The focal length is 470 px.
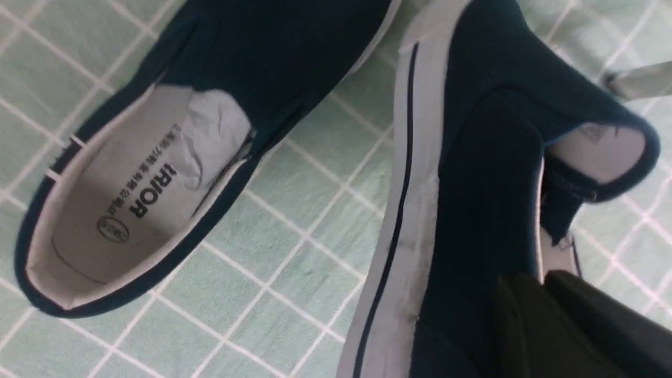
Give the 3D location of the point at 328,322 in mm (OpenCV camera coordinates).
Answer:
(-4, 74, 276)

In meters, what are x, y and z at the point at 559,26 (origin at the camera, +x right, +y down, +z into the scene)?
(0.136, -0.102, 0.291)

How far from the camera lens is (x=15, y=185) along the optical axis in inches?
9.57

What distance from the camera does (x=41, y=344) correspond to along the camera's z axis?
25.1cm

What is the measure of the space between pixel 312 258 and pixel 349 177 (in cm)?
5.1

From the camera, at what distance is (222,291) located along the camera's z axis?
0.264 metres

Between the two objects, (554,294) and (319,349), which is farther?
(319,349)

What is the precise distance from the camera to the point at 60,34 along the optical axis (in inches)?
9.49

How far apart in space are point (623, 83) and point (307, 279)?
225mm

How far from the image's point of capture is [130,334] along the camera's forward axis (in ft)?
0.849

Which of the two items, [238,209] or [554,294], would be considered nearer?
[554,294]

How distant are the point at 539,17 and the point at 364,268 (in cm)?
18.3

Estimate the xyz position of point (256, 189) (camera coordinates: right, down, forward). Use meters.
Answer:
(-0.043, -0.002, 0.260)

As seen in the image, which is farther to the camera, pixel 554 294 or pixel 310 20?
pixel 310 20

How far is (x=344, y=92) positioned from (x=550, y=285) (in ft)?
0.592

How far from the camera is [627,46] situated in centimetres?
29.8

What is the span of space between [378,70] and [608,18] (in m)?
0.154

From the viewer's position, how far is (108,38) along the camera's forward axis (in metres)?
0.245

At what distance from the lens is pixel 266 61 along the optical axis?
0.249 meters

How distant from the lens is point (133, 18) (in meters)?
0.247

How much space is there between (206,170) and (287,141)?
46 millimetres
